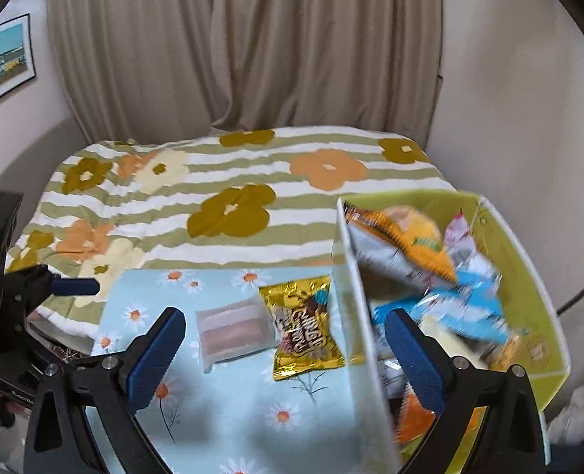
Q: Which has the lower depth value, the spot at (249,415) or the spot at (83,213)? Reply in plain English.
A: Between the spot at (249,415) and the spot at (83,213), the one that comes first in depth is the spot at (249,415).
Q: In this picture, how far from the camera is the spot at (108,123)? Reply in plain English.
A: The depth of the spot at (108,123) is 105.8cm.
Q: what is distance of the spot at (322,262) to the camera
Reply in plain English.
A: The spot at (322,262) is at a depth of 57.2cm.
